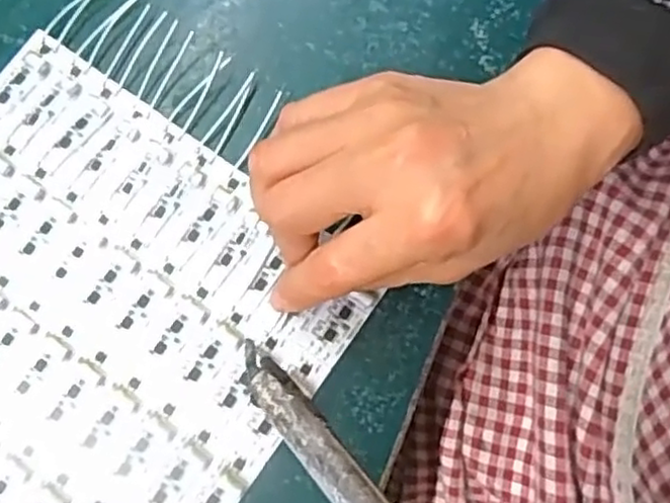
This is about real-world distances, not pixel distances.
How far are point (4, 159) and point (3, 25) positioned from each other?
0.225 feet

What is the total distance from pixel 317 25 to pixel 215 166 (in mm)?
83

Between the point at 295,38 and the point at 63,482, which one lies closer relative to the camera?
the point at 63,482

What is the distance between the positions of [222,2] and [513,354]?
23.5cm

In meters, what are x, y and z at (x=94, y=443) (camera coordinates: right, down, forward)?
(-0.098, 0.078, 0.277)

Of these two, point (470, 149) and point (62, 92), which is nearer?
point (470, 149)

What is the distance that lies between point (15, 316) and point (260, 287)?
10.4 centimetres

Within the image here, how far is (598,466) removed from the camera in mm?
347

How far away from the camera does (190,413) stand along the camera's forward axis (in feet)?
0.928

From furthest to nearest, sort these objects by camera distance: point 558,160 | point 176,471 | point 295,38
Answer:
point 295,38 → point 176,471 → point 558,160

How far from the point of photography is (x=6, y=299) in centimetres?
28.4

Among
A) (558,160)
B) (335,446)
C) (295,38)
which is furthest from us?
(295,38)

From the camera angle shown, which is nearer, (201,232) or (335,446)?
(335,446)

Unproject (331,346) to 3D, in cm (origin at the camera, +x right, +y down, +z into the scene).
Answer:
(-0.2, 4.0, 29.4)

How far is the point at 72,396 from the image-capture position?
0.279 metres

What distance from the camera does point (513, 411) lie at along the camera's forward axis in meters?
0.377

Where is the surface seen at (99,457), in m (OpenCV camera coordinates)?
(-0.096, 0.084, 0.276)

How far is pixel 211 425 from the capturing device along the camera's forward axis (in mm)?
283

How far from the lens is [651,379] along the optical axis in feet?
1.086

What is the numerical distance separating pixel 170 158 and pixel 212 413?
11.1cm

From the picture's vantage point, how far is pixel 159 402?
0.925 feet

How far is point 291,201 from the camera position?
0.781 ft

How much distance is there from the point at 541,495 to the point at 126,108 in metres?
0.268
